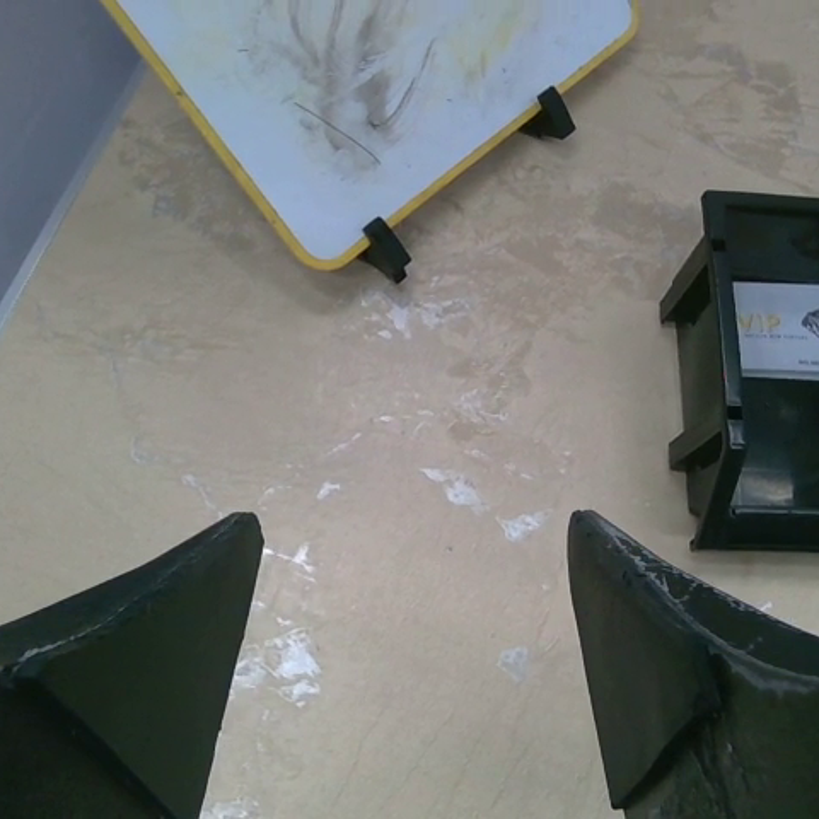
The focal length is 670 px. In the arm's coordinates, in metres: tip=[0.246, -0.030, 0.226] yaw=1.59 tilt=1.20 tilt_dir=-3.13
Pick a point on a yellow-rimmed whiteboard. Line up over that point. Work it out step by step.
Yellow-rimmed whiteboard: at (343, 110)
Where the gripper would land: (420, 608)
Offset right in the image: about -0.046 m
Offset up in the image: about 0.264 m
Image right, in the arm's axes = (cos(yaw), sin(yaw)) = (cos(1.59), sin(1.59)) = (-0.019, 1.000)
Image up, in the arm's axes = (-sin(yaw), cos(yaw)) = (-1.000, -0.019)
Move = offset right * image right + offset up * image up = -0.046 * (-0.019, 1.000) + 0.264 * (-1.000, -0.019) = (-0.263, -0.051) m
Goal = tip + move = (0.246, -0.030) + (-0.263, -0.051) = (-0.017, -0.081) m
Distance to move = sqrt((-0.263)^2 + (-0.051)^2) = 0.268 m
Lined up before moving (within 0.02 m)? 0.268 >= 0.02, so no
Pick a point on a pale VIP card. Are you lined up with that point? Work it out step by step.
Pale VIP card: at (787, 328)
Where the gripper would land: (420, 608)
Offset right in the image: about 0.217 m
Offset up in the image: about 0.160 m
Image right, in the arm's axes = (cos(yaw), sin(yaw)) = (cos(1.59), sin(1.59)) = (-0.019, 1.000)
Image up, in the arm's axes = (-sin(yaw), cos(yaw)) = (-1.000, -0.019)
Move = offset right * image right + offset up * image up = 0.217 * (-0.019, 1.000) + 0.160 * (-1.000, -0.019) = (-0.164, 0.214) m
Goal = tip + move = (0.246, -0.030) + (-0.164, 0.214) = (0.082, 0.184) m
Distance to move = sqrt((-0.164)^2 + 0.214^2) = 0.270 m
Lined up (within 0.02 m)? 0.270 >= 0.02, so no
